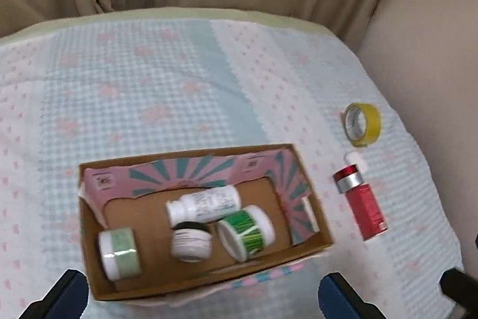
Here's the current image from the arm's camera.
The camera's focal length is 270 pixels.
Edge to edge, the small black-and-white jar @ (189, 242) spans 5.4 centimetres.
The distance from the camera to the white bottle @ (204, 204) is 40.0 centimetres.
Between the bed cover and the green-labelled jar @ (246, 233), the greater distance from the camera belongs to the bed cover.
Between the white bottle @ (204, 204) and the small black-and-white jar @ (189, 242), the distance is 6.7 centimetres.
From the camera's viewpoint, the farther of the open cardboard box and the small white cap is the small white cap.
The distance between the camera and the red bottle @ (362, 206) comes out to 46.0 centimetres.
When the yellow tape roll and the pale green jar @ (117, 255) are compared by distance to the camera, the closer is the pale green jar.
